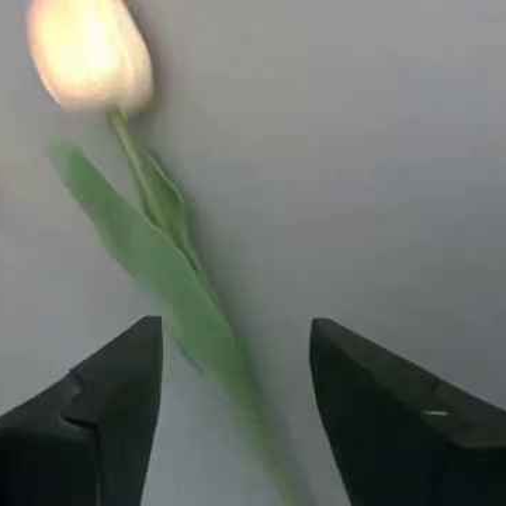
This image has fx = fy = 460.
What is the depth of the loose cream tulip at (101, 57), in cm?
13.8
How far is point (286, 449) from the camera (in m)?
0.14
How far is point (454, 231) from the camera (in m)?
0.11
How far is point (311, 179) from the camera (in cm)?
12.3
